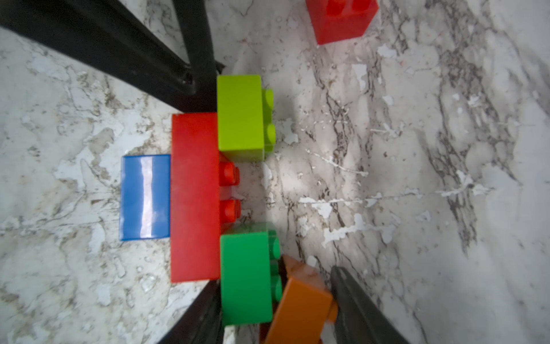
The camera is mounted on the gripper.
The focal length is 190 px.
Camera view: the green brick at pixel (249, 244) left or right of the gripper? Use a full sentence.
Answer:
The side of the gripper that the green brick at pixel (249, 244) is on is the left.
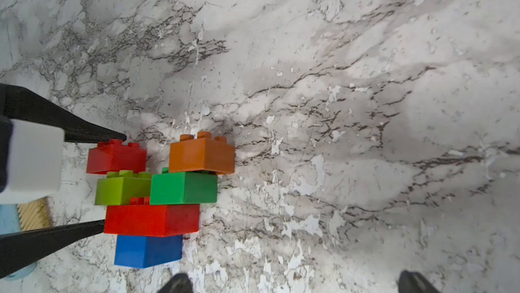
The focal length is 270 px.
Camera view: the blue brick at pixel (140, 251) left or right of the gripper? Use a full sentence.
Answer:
The side of the gripper that the blue brick at pixel (140, 251) is on is the left.
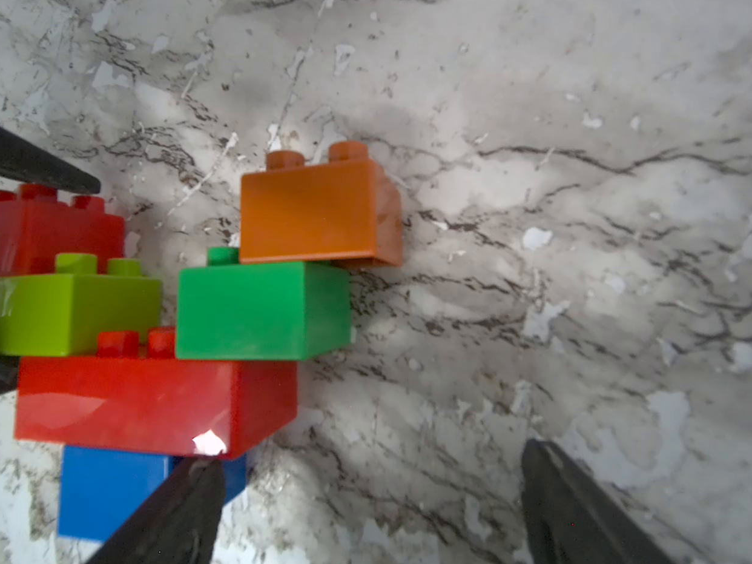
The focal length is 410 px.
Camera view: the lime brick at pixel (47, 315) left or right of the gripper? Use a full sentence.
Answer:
The side of the gripper that the lime brick at pixel (47, 315) is on is the left.
